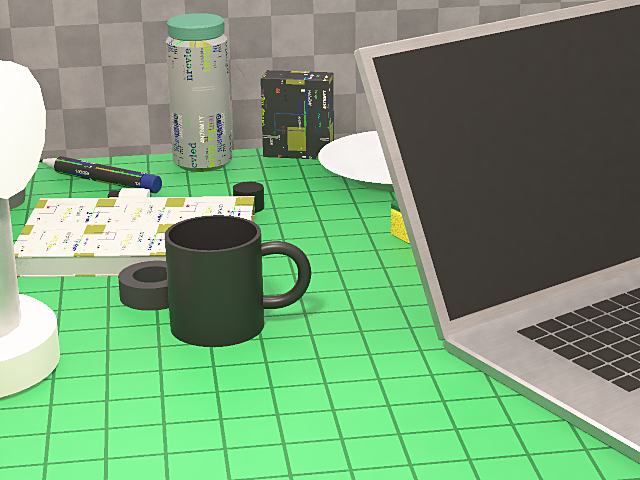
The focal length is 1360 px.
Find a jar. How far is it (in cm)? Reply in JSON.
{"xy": [199, 92], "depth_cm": 132.6}
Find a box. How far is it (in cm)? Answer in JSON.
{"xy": [296, 113], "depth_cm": 137.7}
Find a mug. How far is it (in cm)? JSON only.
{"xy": [223, 279], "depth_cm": 99.0}
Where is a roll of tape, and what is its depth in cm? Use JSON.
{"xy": [144, 286], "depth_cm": 106.6}
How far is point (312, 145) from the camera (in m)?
1.39
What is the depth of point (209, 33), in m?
1.31
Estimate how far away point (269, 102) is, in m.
1.38
